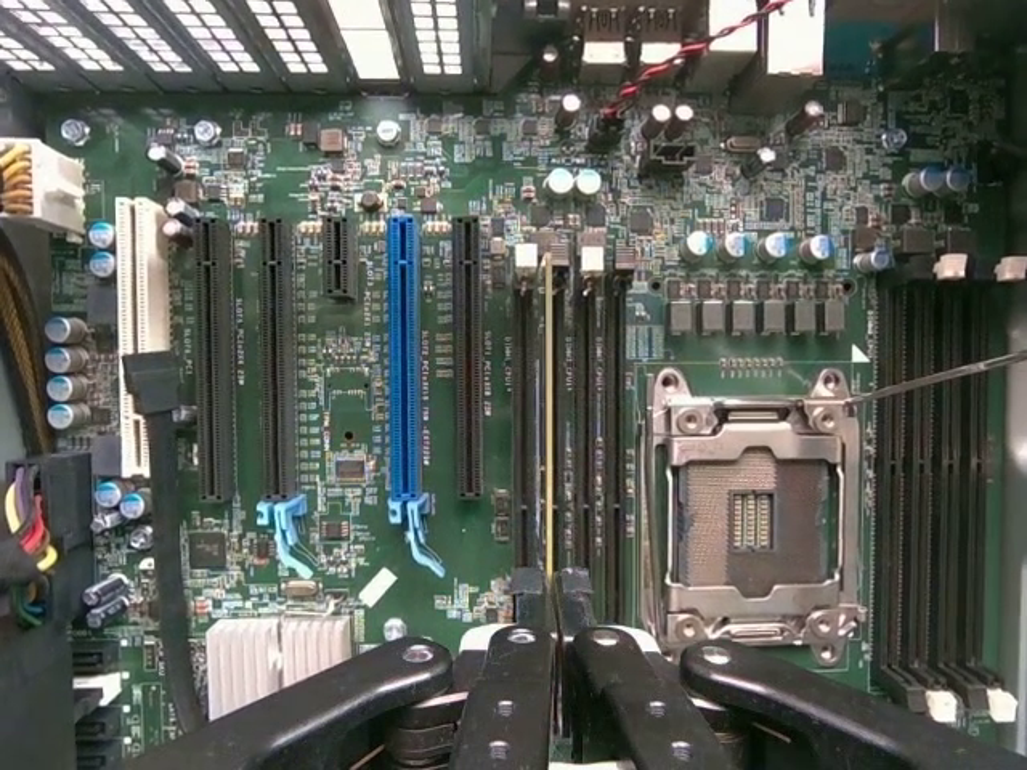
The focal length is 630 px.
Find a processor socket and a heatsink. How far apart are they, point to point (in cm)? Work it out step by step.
Processor socket: at (761, 472), depth ~ 21.3 cm
Heatsink: at (259, 656), depth ~ 20.3 cm
Gap in the image plane ~ 17.6 cm
Depth gap = 21.3 - 20.3 = 1.0 cm
Straight-line distance = sqrt(gap in the image plane**2 + depth gap**2) = sqrt(17.6**2 + 1.0**2) = 17.6 cm
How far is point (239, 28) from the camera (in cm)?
16.9
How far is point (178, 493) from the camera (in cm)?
20.8
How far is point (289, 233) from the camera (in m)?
0.21
